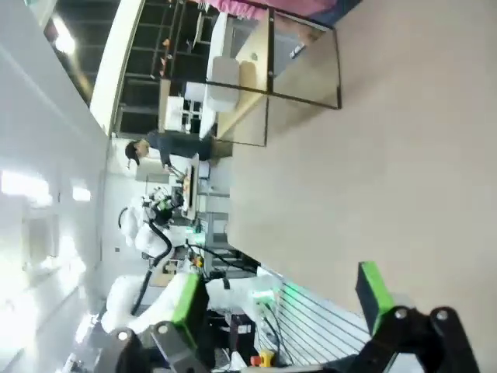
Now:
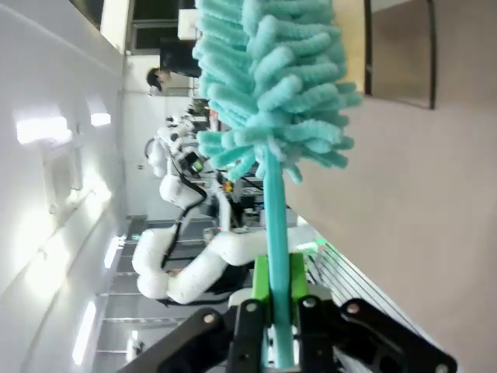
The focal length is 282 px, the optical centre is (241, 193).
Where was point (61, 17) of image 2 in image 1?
[55, 84]
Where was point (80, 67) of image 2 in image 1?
[67, 138]
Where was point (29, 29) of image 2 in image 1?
[25, 86]
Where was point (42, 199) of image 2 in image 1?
[17, 254]
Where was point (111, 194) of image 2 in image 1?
[86, 269]
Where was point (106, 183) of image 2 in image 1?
[82, 259]
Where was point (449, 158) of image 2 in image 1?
[357, 140]
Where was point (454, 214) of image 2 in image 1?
[370, 186]
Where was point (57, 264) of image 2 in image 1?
[25, 322]
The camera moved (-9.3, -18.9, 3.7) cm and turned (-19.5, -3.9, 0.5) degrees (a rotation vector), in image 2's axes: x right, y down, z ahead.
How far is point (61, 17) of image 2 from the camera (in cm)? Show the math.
Match in image 1: (55, 84)
Lens distortion: too large to triangulate
Depth by eye ≈ 217.6 cm
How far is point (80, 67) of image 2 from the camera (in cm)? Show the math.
Match in image 1: (67, 138)
Lens distortion: too large to triangulate
Depth by eye ≈ 302.3 cm
